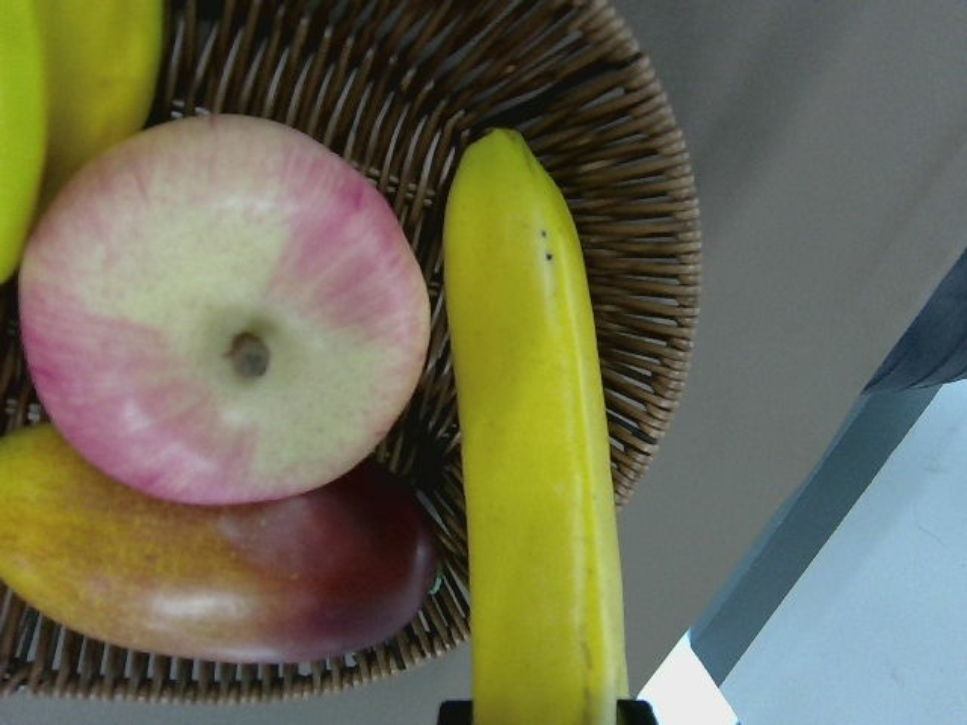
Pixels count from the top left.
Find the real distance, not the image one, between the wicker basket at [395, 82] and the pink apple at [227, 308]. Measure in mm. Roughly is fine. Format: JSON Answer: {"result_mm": 83}
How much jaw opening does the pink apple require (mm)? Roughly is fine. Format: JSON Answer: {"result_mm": 77}
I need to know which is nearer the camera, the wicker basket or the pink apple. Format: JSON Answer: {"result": "pink apple"}
